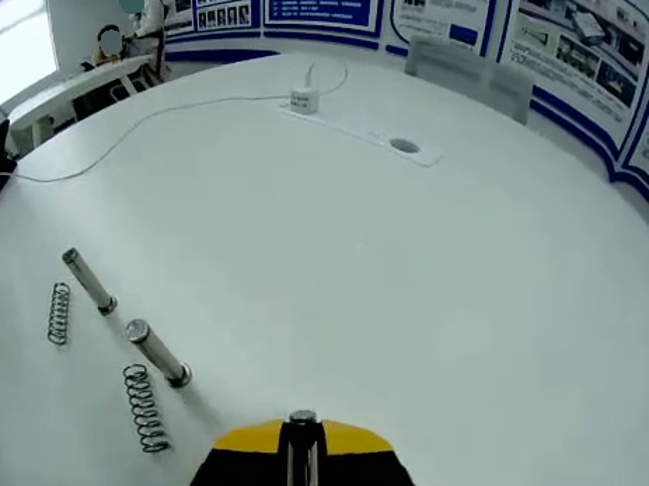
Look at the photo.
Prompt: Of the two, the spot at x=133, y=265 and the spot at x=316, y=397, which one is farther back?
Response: The spot at x=133, y=265, it's more distant.

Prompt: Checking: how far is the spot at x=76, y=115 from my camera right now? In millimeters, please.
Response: 2032 millimetres from the camera.

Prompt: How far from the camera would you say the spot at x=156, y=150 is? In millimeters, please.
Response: About 338 millimetres.

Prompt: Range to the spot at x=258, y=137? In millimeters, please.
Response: Looks like 362 millimetres.

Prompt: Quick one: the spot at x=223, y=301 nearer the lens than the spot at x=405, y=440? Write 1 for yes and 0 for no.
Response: 0

